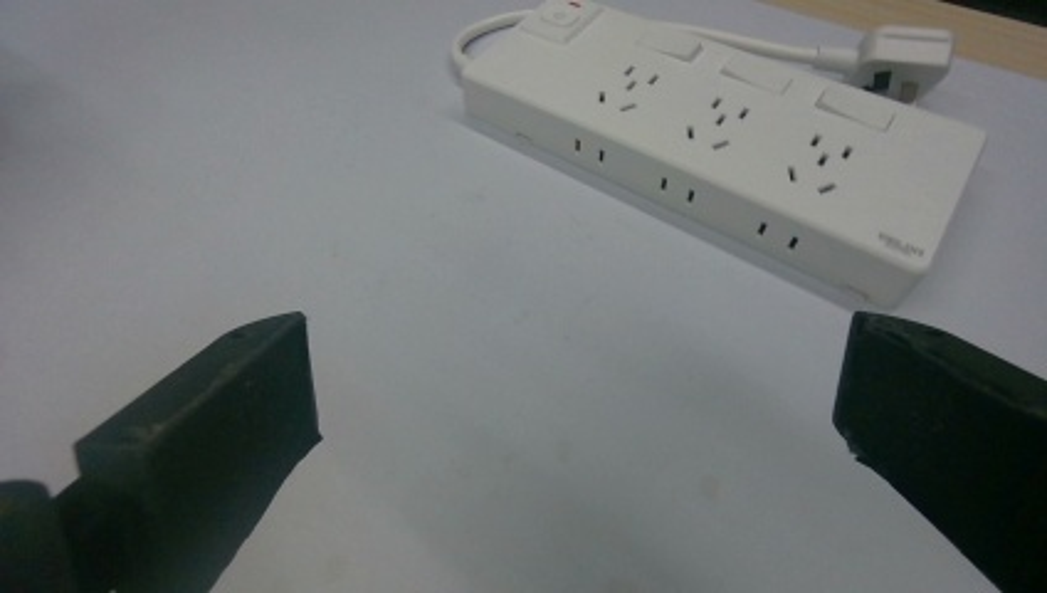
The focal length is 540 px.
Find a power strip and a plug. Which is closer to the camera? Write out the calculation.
Power strip: at (813, 166), depth ≈ 21.1 cm
Plug: at (902, 65), depth ≈ 23.6 cm
Depths: 21.1 < 23.6
Closer to the camera: power strip
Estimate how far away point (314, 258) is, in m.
0.233
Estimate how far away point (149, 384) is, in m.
0.204
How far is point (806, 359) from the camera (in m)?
0.194
